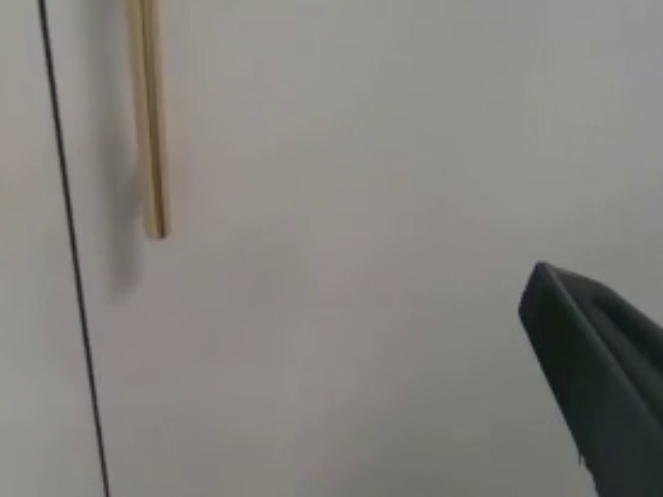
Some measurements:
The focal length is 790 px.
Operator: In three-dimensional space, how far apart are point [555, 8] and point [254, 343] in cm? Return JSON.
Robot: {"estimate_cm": 19.4}
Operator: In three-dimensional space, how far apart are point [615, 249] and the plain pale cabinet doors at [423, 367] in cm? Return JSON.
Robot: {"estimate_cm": 10.5}
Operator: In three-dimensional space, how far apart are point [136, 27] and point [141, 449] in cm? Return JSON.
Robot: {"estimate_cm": 24.7}
